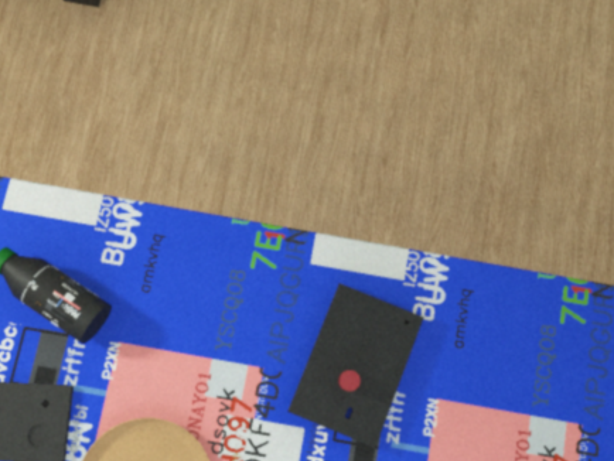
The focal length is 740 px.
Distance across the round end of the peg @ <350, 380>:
22 mm
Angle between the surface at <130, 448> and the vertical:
90°
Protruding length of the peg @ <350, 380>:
22 mm
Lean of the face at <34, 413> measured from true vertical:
90°
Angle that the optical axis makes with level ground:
78°
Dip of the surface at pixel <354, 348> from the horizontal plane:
0°
